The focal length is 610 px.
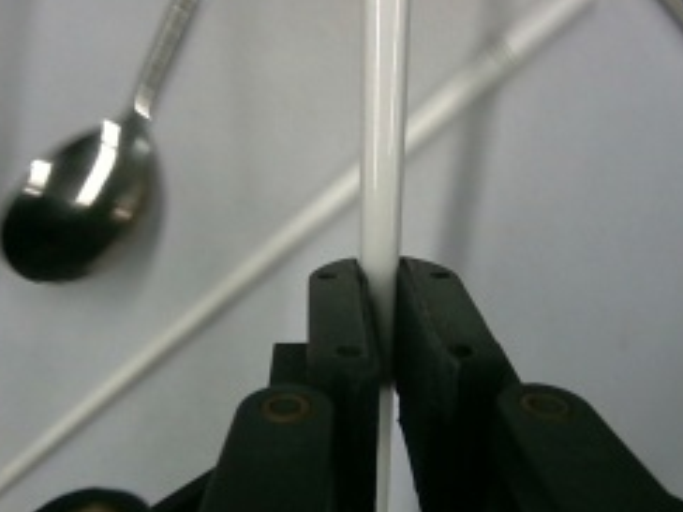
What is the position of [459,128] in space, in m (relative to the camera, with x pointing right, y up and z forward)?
(0.032, 0.035, 0.170)

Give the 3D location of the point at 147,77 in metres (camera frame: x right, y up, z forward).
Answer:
(-0.056, 0.051, 0.175)

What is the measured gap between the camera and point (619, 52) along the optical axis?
0.17 metres

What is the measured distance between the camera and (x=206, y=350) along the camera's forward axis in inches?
6.82

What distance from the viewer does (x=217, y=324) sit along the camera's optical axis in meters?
0.17

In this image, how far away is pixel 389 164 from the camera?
0.09 m

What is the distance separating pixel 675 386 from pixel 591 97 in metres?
0.08

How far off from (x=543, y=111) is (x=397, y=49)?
90 millimetres

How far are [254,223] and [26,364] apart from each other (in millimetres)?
79

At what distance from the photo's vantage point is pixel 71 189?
15.8 centimetres

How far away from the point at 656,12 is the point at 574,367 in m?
0.10

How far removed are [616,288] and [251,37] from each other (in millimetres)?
123

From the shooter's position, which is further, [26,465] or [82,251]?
[26,465]

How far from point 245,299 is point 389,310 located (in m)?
0.09

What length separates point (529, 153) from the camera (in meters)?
0.17

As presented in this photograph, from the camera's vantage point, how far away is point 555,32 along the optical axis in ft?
0.55

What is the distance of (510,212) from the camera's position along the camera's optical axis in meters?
0.17

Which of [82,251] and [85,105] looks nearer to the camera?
[82,251]

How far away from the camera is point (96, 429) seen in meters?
0.17

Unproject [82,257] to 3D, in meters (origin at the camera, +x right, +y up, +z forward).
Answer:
(-0.067, 0.000, 0.155)
